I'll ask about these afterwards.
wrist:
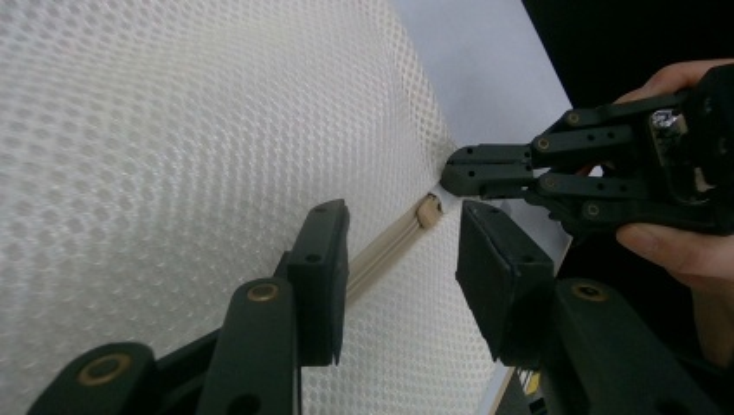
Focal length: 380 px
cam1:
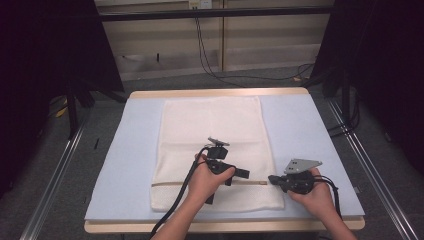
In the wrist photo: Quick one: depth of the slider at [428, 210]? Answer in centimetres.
The slider at [428, 210] sits about 17.0 cm away.
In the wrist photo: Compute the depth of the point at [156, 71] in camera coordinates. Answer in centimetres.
It's roughly 10.7 cm from the lens.
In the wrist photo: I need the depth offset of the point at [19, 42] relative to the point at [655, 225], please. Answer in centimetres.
Depth difference is -7.4 cm.
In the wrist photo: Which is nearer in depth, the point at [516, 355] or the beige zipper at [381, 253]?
That's the point at [516, 355].
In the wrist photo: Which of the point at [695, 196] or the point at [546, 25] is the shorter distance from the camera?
The point at [695, 196].
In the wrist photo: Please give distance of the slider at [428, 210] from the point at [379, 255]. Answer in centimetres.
It comes to 3.7 cm.
